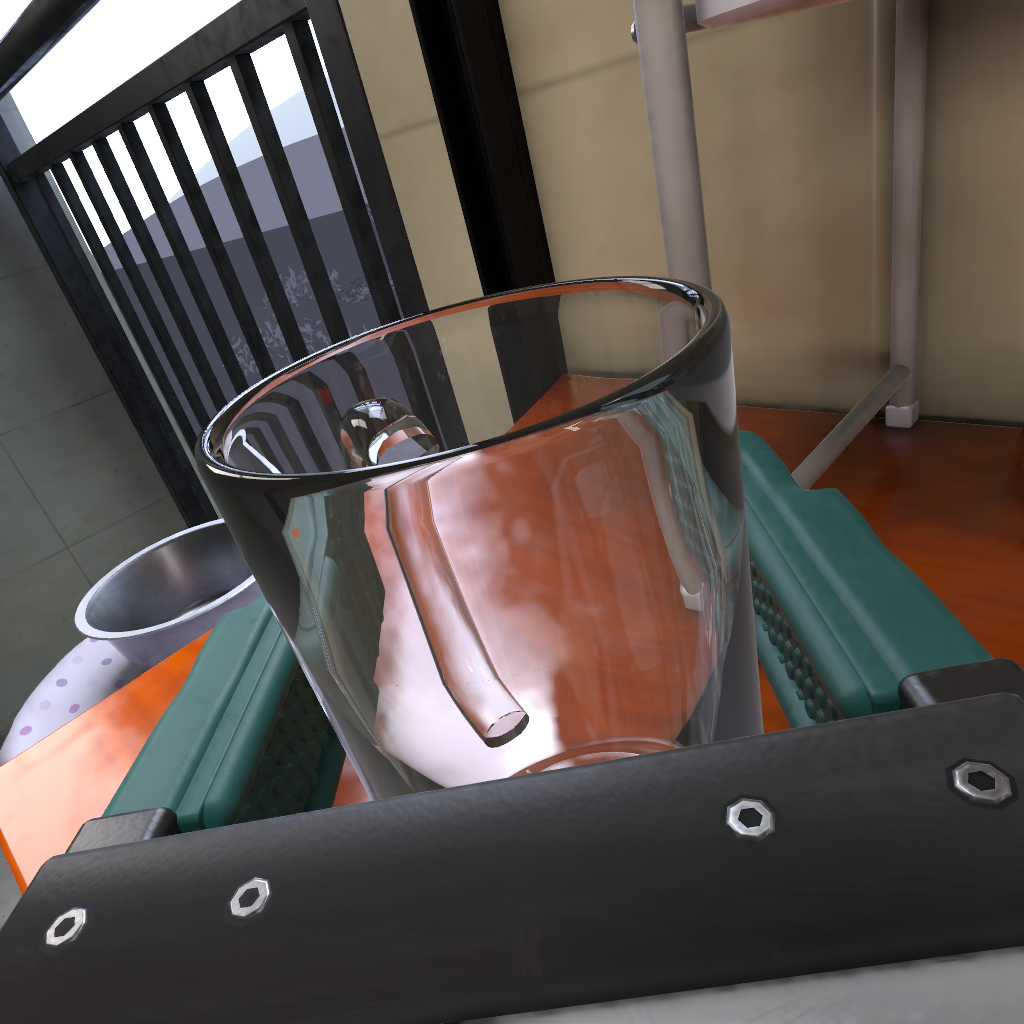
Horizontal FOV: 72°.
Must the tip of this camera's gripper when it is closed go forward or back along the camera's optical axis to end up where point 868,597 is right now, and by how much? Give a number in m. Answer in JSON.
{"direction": "back", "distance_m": 0.064}

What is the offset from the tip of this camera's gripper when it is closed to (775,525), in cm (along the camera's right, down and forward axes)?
(3.7, -0.3, -4.4)

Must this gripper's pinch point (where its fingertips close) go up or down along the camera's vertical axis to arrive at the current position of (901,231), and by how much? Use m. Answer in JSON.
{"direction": "up", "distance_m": 0.132}

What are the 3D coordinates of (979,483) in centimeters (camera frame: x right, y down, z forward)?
(20.2, -1.2, 30.5)

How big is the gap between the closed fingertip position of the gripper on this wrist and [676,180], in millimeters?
104

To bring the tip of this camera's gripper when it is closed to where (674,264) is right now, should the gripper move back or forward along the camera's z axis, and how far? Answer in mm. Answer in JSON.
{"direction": "forward", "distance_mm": 42}

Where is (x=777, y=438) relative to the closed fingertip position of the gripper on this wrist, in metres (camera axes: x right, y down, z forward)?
(0.141, -0.045, 0.231)

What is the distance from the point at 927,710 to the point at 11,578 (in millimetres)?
1984

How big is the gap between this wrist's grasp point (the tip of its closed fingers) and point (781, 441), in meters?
0.271

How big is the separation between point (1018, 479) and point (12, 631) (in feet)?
6.444

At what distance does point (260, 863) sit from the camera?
0.212 ft

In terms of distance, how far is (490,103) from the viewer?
1.396ft

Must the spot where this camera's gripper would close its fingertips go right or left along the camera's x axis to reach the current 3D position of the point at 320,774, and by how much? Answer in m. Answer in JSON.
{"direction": "left", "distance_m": 0.036}

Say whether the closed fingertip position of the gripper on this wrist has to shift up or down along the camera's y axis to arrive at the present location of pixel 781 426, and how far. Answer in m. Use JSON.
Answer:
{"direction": "up", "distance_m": 0.053}

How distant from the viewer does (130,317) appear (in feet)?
4.502

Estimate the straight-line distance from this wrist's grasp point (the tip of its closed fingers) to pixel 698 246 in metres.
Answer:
0.099

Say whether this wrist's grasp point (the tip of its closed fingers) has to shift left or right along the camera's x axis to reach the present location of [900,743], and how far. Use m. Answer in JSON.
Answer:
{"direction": "right", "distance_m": 0.029}

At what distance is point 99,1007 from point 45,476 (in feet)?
6.290

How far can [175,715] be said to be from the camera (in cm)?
10.3

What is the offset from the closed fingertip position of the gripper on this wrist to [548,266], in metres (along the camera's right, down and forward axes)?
(0.022, -0.174, 0.332)
